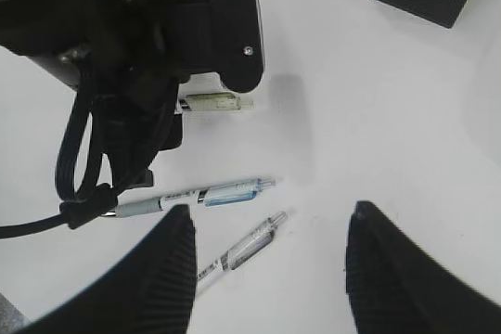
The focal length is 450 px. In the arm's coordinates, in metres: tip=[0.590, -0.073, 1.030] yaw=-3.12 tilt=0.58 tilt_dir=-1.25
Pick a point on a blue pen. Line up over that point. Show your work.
Blue pen: at (206, 193)
Going straight down, the gripper lands at: (321, 189)
Offset right in the image ~ -0.094 m
Offset up in the image ~ -0.003 m
Image right, in the arm's axes = (cos(yaw), sin(yaw)) = (cos(-3.12), sin(-3.12)) = (-1.000, -0.022)
Image up, in the arm's axes = (-sin(yaw), cos(yaw)) = (0.022, -1.000)
Move = offset right * image right + offset up * image up = -0.094 * (-1.000, -0.022) + (-0.003) * (0.022, -1.000) = (0.094, 0.005) m
New position = tip + move = (0.590, -0.073) + (0.094, 0.005) = (0.684, -0.068) m
Length of the move = sqrt(0.094**2 + 0.005**2) = 0.094 m
Lined up before moving (within 0.02 m)? 0.094 >= 0.02, so no
